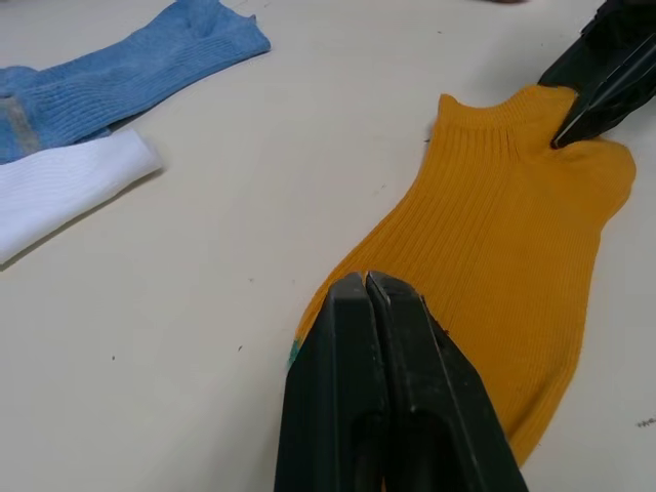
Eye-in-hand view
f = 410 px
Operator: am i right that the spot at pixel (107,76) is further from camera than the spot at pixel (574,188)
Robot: yes
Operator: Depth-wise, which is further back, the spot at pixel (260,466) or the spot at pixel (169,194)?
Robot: spot at pixel (169,194)
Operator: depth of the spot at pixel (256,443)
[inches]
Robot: 4.8
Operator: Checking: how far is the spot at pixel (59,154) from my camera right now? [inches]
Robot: 7.9
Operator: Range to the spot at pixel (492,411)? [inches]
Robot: 2.4
